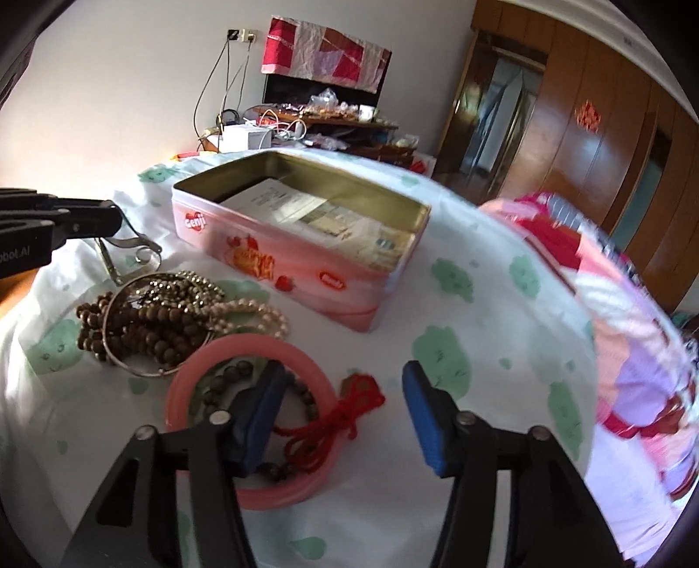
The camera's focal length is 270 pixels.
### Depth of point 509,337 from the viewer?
19.1 centimetres

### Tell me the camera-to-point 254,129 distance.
95.3 centimetres

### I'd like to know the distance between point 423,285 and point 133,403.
22.4 centimetres

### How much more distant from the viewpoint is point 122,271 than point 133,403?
5.7 centimetres

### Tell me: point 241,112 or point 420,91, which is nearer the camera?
point 241,112

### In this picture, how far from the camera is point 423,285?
22.0 centimetres

